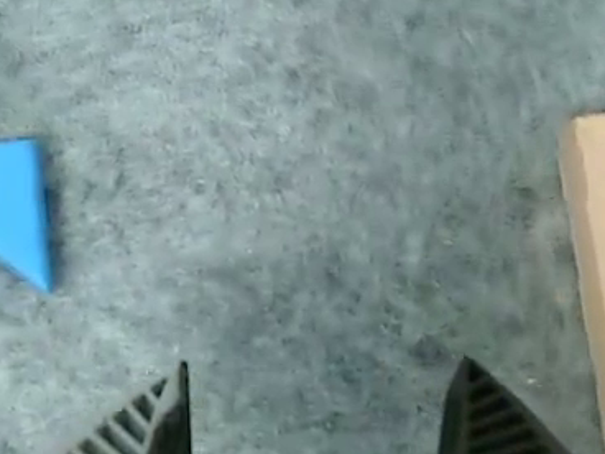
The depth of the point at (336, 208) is 0.16 m.
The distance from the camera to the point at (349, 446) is 0.15 m.
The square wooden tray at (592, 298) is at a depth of 0.16 m.
